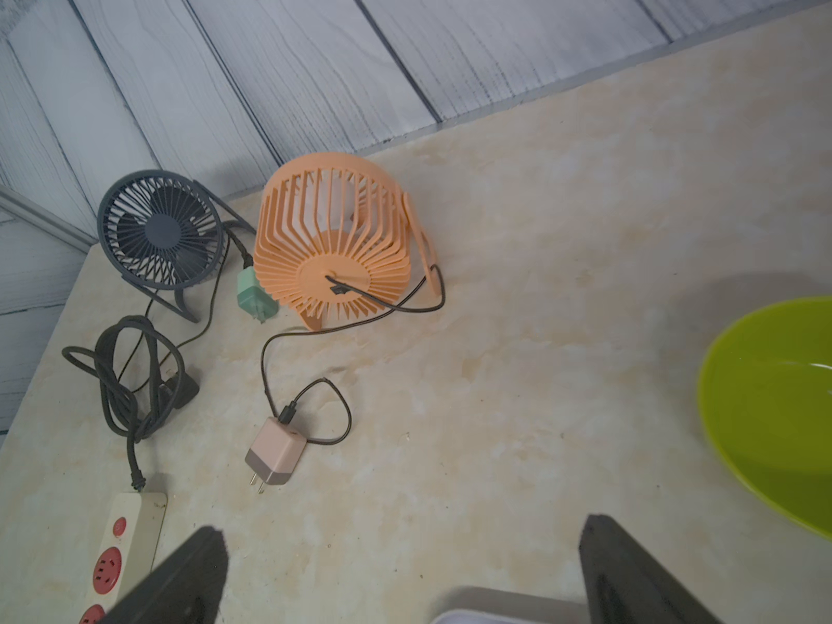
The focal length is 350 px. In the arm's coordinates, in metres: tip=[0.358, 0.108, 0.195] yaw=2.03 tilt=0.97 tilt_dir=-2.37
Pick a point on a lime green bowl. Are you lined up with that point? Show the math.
Lime green bowl: at (793, 369)
Where the gripper would land if lowered straight down: (497, 521)
Gap right in the image: about 0.179 m
Gap up in the image: about 0.077 m
Image right, in the arm's axes = (cos(yaw), sin(yaw)) = (cos(2.03), sin(2.03)) = (-0.443, 0.896)
Image up, in the arm's axes = (-sin(yaw), cos(yaw)) = (-0.896, -0.443)
Move = gap right * image right + gap up * image up = 0.179 * (-0.443, 0.896) + 0.077 * (-0.896, -0.443) = (-0.148, 0.126) m
Target = tip + move = (0.358, 0.108) + (-0.148, 0.126) = (0.210, 0.234) m
Distance to move = sqrt((-0.148)^2 + 0.126^2) = 0.194 m
Lined up (within 0.02 m)? 0.194 >= 0.02, so no
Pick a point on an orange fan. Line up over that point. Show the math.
Orange fan: at (339, 224)
Where the gripper would land if lowered straight down: (497, 521)
Gap right in the image: about -0.068 m
Gap up in the image: about 0.175 m
Image right, in the arm's axes = (cos(yaw), sin(yaw)) = (cos(2.03), sin(2.03)) = (-0.443, 0.896)
Image up, in the arm's axes = (-sin(yaw), cos(yaw)) = (-0.896, -0.443)
Move = gap right * image right + gap up * image up = -0.068 * (-0.443, 0.896) + 0.175 * (-0.896, -0.443) = (-0.127, -0.138) m
Target = tip + move = (0.358, 0.108) + (-0.127, -0.138) = (0.231, -0.030) m
Distance to move = sqrt((-0.127)^2 + (-0.138)^2) = 0.188 m
Lined up before the move (within 0.02 m)? 0.188 >= 0.02, so no
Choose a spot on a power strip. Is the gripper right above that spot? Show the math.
Power strip: at (128, 549)
Where the gripper would land if lowered straight down: (497, 521)
Gap right in the image: about -0.345 m
Gap up in the image: about -0.028 m
Image right, in the arm's axes = (cos(yaw), sin(yaw)) = (cos(2.03), sin(2.03)) = (-0.443, 0.896)
Image up, in the arm's axes = (-sin(yaw), cos(yaw)) = (-0.896, -0.443)
Move = gap right * image right + gap up * image up = -0.345 * (-0.443, 0.896) + (-0.028) * (-0.896, -0.443) = (0.178, -0.297) m
Target = tip + move = (0.358, 0.108) + (0.178, -0.297) = (0.536, -0.189) m
Distance to move = sqrt(0.178^2 + (-0.297)^2) = 0.346 m
Lined up (within 0.02 m)? 0.346 >= 0.02, so no
